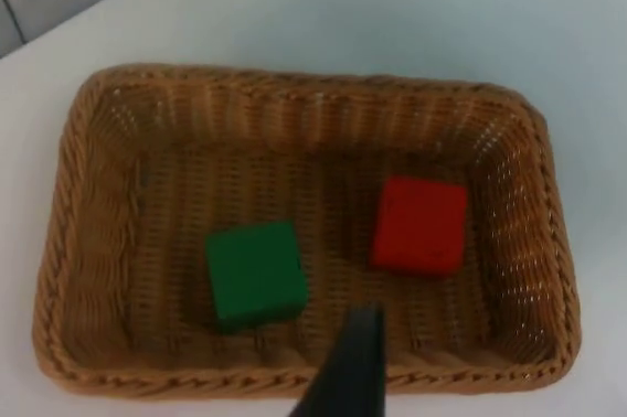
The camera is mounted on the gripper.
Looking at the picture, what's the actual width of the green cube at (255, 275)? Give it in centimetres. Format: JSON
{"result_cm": 5.0}

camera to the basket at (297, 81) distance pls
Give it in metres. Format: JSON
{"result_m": 0.423}

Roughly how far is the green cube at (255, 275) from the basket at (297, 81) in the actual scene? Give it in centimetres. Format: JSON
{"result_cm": 12.6}

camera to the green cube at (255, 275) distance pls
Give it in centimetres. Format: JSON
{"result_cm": 36.9}

